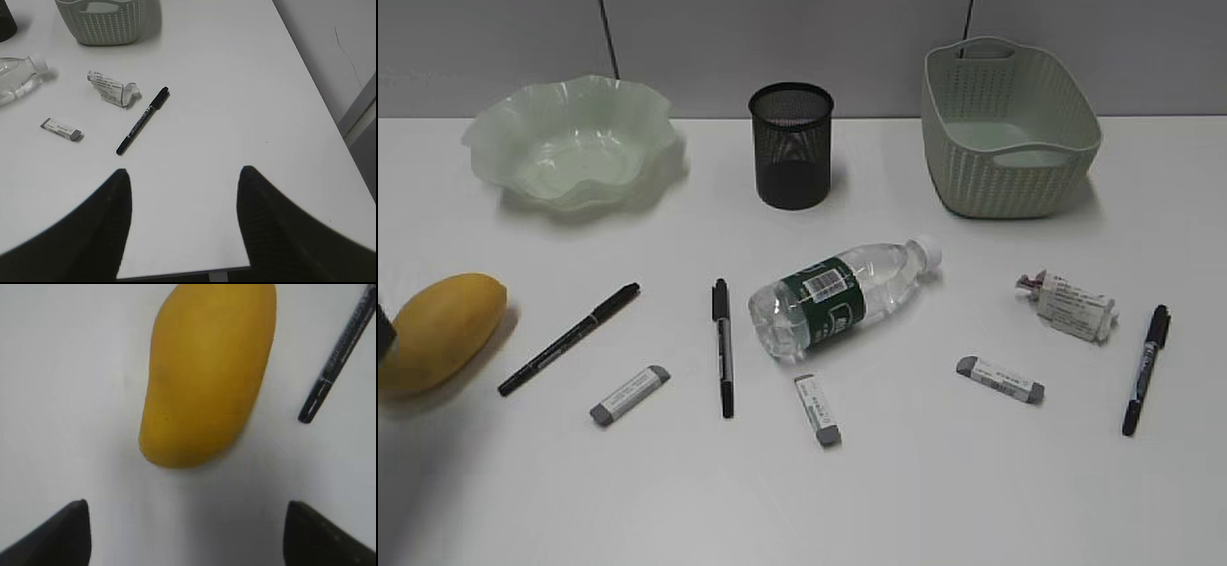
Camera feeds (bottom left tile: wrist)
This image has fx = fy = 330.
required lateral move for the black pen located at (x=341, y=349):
Right
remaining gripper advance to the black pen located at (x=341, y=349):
109 mm
